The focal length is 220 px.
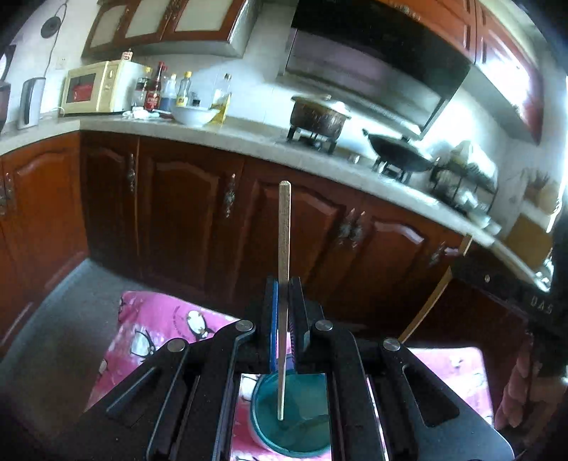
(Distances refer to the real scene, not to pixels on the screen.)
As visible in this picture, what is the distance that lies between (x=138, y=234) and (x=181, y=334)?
2.192ft

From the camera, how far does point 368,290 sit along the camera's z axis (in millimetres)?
838

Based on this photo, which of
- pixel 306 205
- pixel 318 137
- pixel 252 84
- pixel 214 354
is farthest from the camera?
pixel 252 84

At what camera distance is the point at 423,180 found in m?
1.142

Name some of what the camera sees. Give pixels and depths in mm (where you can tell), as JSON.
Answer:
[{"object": "microwave", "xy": [95, 87]}, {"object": "pale square chopstick", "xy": [284, 233]}, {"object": "white bowl", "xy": [193, 115], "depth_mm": 605}, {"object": "teal cup", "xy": [302, 426]}, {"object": "pink penguin-print cloth", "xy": [159, 326], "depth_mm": 285}]

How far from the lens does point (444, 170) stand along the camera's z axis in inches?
40.45

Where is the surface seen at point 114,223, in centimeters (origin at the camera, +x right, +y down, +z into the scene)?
(-72.2, -3.8, 75.1)

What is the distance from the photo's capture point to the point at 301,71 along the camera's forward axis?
34.36 inches

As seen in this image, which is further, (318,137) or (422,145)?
(422,145)

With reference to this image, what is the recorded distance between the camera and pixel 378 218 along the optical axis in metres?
0.691

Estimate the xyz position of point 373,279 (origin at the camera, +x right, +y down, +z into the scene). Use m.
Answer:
(0.371, 0.190, 0.810)

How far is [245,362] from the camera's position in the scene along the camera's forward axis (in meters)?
0.064

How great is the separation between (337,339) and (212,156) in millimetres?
656

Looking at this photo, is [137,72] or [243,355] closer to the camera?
[243,355]

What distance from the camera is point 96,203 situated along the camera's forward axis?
711 mm

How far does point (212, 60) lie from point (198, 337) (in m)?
1.288

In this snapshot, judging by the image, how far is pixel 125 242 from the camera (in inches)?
31.20
